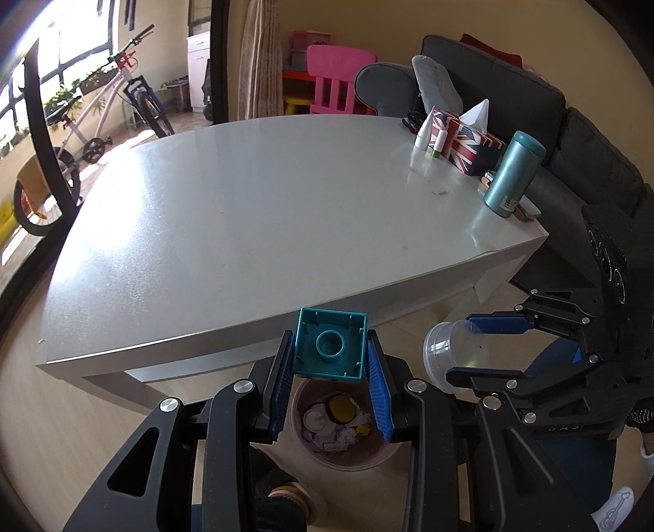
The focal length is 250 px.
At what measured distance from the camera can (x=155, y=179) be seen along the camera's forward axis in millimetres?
335

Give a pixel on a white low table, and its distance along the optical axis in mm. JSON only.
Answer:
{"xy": [245, 229], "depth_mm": 278}

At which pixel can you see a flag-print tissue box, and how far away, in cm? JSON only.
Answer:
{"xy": [466, 143], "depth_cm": 42.4}

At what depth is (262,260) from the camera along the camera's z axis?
0.253 meters

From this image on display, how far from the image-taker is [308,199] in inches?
12.74

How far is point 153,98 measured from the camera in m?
0.974

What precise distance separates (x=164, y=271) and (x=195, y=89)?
238.9 cm

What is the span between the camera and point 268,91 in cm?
113.5

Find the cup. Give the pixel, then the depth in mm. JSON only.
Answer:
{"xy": [450, 352], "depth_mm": 166}

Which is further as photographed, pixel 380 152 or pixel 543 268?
pixel 543 268

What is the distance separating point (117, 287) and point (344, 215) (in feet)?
0.957

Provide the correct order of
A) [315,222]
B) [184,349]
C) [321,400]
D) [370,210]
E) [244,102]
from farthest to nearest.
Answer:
[244,102], [321,400], [370,210], [315,222], [184,349]

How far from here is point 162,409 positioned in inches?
2.37

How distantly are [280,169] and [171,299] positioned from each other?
0.259 meters

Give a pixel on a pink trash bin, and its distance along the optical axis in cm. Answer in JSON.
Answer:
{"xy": [380, 458], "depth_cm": 33.9}

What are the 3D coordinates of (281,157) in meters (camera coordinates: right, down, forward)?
(-0.084, -0.206, 0.393)

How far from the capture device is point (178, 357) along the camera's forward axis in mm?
212

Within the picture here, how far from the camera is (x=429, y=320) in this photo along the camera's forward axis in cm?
76.0

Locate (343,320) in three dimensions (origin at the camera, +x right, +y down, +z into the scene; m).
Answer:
(0.006, 0.020, 0.116)

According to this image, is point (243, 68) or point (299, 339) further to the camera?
point (243, 68)

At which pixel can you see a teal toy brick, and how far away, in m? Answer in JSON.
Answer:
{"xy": [330, 347], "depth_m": 0.113}

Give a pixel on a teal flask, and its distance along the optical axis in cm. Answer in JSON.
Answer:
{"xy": [513, 174], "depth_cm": 31.5}

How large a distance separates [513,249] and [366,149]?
333 mm
